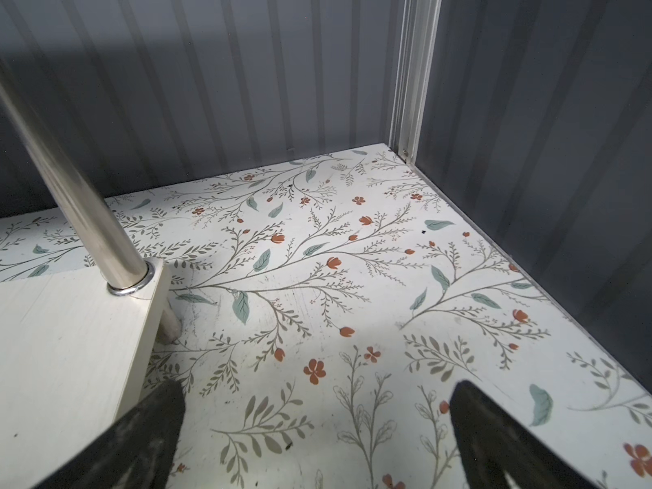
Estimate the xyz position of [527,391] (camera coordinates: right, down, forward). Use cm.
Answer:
(13.7, 9.4, 19.4)

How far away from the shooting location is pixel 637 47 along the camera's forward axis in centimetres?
19.1

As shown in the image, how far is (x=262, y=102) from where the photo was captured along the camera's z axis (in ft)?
1.333

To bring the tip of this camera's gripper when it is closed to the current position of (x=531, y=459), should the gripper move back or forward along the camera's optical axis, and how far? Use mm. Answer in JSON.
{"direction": "back", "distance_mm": 32}

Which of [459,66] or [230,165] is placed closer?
[459,66]

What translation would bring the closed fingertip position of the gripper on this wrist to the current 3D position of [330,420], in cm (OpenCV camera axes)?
(0.7, 6.2, 9.1)

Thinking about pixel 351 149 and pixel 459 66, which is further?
pixel 351 149

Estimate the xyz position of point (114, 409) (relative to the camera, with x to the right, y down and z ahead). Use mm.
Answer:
(-105, 77, 134)

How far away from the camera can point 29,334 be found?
6.49 inches

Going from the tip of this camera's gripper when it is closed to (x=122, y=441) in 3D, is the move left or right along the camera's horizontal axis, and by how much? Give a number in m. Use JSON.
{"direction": "left", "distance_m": 0.046}

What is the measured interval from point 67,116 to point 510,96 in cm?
54.3

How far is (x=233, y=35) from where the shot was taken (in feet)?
1.142

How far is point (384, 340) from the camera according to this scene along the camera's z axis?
22.3 centimetres

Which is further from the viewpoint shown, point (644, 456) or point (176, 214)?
point (176, 214)

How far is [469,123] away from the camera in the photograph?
0.354 metres

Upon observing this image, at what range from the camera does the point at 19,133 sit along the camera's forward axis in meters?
0.121

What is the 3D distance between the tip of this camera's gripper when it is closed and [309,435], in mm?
109

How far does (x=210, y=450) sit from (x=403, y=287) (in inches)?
7.43

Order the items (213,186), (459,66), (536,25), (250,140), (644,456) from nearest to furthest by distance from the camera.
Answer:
(644,456) < (536,25) < (459,66) < (213,186) < (250,140)

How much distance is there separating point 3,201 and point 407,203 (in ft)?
1.923

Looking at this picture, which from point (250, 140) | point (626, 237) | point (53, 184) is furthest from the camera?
point (250, 140)

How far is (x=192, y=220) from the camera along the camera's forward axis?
0.344m

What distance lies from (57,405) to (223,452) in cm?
9.4

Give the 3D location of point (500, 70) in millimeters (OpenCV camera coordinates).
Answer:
(185, -173, 294)

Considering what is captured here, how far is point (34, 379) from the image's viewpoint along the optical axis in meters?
0.146

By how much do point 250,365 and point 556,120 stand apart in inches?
13.03

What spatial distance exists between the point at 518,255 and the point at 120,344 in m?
0.387
